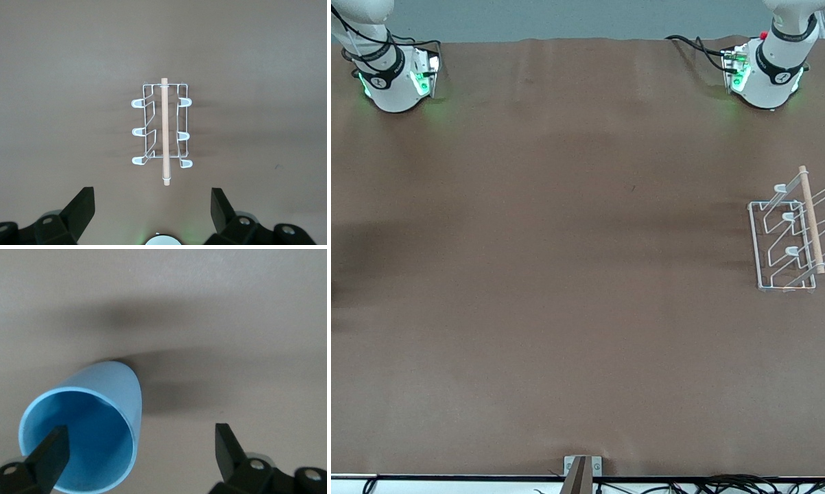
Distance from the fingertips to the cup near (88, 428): 9.8 centimeters.
